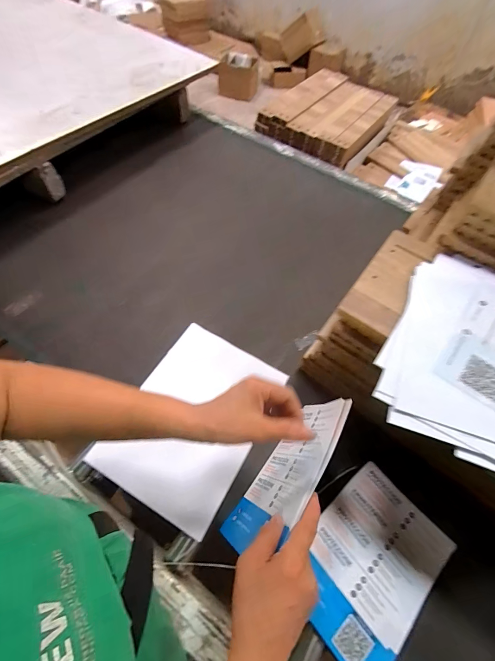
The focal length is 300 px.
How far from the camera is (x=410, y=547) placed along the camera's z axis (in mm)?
424

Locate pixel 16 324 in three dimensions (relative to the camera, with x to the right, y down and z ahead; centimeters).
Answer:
(-43.1, -1.2, 56.1)

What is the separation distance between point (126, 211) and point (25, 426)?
0.623 m

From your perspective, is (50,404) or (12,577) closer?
(12,577)

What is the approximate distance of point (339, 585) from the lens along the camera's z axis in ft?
1.311

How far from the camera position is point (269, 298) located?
733mm

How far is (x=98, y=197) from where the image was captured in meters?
0.752

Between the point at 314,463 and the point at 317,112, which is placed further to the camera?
the point at 317,112

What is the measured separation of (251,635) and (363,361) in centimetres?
31.6

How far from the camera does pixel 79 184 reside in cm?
76.7

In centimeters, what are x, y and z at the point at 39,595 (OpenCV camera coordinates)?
(-11.8, 15.1, 17.1)

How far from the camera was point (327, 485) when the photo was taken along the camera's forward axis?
1.526ft

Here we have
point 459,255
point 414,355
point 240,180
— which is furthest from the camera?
point 240,180

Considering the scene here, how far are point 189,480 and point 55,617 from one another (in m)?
0.283

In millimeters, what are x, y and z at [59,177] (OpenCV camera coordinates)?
(-441, -357, 704)

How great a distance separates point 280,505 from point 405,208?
2.725ft

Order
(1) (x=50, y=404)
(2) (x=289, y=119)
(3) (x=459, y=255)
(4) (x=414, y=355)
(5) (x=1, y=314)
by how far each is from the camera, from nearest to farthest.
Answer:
(1) (x=50, y=404)
(4) (x=414, y=355)
(3) (x=459, y=255)
(5) (x=1, y=314)
(2) (x=289, y=119)

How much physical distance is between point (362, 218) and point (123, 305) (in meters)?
0.598

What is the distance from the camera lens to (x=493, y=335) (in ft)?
1.150

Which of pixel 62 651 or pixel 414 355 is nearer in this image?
pixel 62 651

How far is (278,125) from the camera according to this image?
1.429 meters

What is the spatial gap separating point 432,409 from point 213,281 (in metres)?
0.502

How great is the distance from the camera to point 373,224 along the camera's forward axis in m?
0.731
